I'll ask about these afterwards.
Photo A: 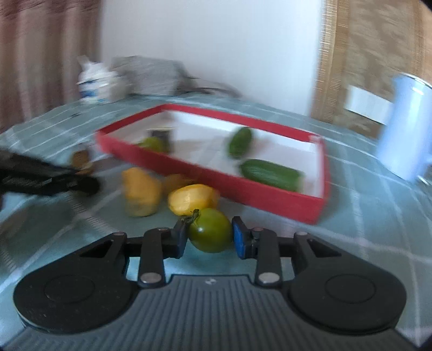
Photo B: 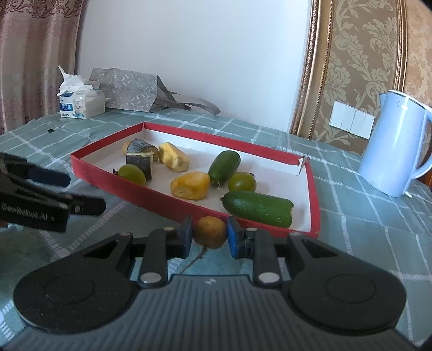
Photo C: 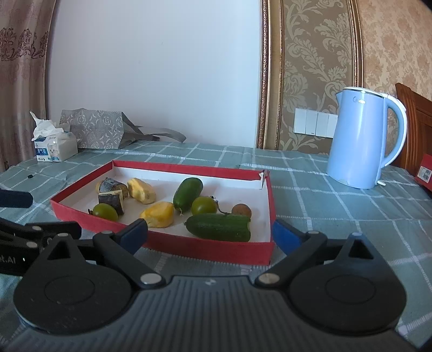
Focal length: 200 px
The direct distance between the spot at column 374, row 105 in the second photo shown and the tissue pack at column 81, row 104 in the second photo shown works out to 94.3 centimeters.
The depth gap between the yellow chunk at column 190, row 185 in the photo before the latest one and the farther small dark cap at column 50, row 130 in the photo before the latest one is 15.2 centimeters.
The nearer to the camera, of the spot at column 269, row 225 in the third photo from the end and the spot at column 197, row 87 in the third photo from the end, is the spot at column 269, row 225 in the third photo from the end.
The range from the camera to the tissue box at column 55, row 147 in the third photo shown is 45.8 centimeters.
